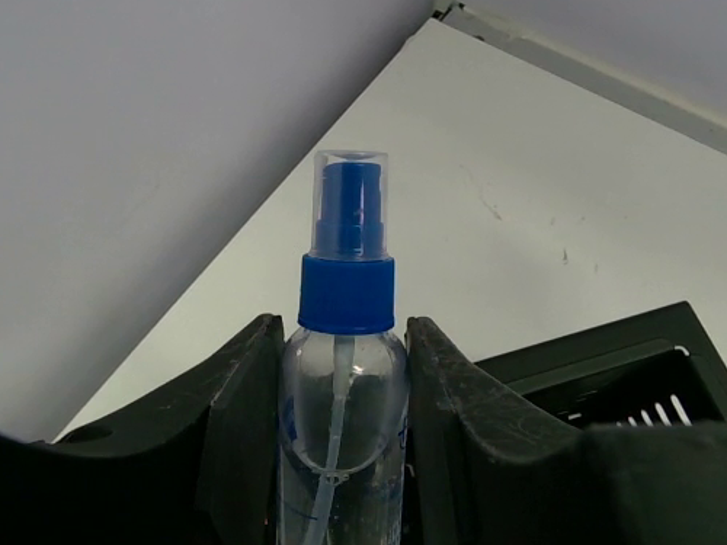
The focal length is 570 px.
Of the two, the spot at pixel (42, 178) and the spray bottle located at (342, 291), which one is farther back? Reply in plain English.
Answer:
Between the spray bottle located at (342, 291) and the spot at pixel (42, 178), the one that lies farther from the camera is the spot at pixel (42, 178).
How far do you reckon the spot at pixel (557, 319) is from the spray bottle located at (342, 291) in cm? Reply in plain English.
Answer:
Taking depth into account, the spot at pixel (557, 319) and the spray bottle located at (342, 291) are 24.1 cm apart.
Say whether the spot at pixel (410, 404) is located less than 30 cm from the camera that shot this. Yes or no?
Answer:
Yes
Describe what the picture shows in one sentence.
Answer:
Two dark gripper fingers hold a transparent spray bottle with a blue nozzle and a clear cover, in front of a scuffed off-white surface with a black container at the lower right.
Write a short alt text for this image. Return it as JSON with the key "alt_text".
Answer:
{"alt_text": "A clear spray bottle with a blue top held between two black gripper fingers, with a pale surface and a black container behind it"}
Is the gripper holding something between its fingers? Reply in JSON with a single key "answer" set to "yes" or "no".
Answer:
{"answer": "yes"}
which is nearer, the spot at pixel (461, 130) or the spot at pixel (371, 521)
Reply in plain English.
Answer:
For the spot at pixel (461, 130) versus the spot at pixel (371, 521), closer to the camera is the spot at pixel (371, 521).
